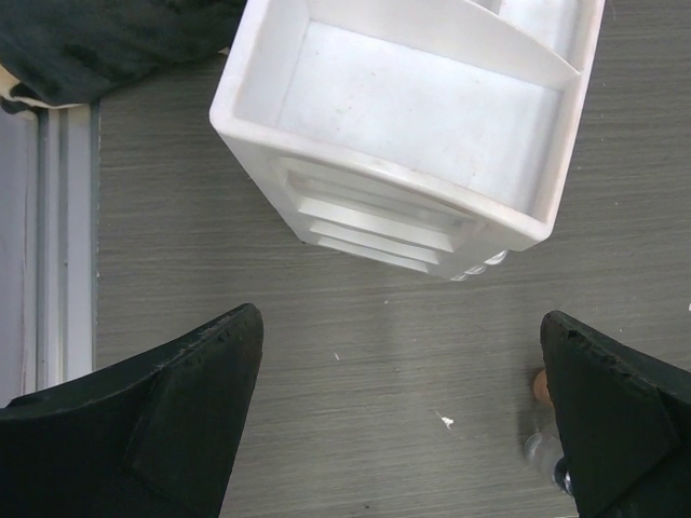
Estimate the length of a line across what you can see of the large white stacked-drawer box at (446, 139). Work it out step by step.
Physical size ≈ 17.6 cm
Edge pixels: (224, 139), (573, 139)
Apparent size = 573 - 224 = 349 px
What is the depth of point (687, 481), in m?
0.071
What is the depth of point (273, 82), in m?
0.237
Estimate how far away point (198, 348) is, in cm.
10.3
